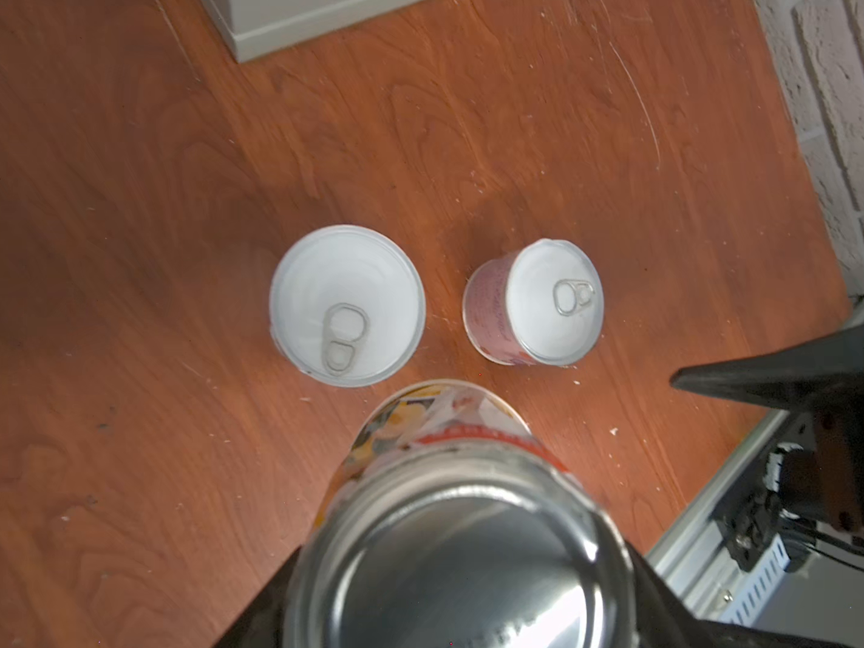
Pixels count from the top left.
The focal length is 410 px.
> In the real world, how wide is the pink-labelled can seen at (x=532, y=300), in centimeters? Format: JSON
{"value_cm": 9.5}
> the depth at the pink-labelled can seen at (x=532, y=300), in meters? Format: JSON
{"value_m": 0.250}
